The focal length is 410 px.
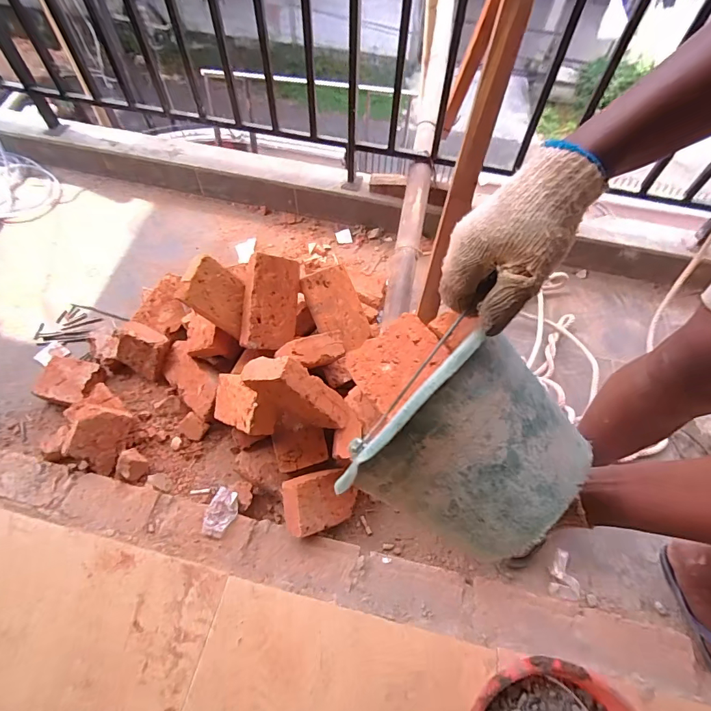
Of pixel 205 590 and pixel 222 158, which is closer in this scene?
pixel 205 590

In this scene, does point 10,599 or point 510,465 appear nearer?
point 510,465

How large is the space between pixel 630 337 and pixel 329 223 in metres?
0.952

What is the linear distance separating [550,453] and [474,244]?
19.5 centimetres

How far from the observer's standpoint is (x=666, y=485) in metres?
0.366

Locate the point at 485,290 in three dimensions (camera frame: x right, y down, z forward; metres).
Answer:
(0.113, -0.056, 0.352)

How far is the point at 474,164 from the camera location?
2.026ft

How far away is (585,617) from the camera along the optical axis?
765 mm

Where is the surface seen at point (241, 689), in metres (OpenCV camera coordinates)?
(-0.188, 0.550, 0.671)

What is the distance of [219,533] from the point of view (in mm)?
789

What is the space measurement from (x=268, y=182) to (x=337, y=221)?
0.243 metres

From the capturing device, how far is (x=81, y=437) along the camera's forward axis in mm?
817

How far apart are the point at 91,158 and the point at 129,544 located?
120.6cm

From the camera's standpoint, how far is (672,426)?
589 mm

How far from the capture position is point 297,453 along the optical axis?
0.842 m

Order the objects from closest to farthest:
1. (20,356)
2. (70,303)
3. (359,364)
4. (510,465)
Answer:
(510,465) < (359,364) < (20,356) < (70,303)

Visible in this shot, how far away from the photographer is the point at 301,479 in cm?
79.9

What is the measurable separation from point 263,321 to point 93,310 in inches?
22.25

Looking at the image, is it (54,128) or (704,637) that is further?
(54,128)

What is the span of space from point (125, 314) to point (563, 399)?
3.817 ft

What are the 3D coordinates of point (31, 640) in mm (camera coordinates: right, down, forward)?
(-549, 483, 689)

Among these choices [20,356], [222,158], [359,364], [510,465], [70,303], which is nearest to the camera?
[510,465]

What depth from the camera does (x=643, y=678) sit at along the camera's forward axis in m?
0.698
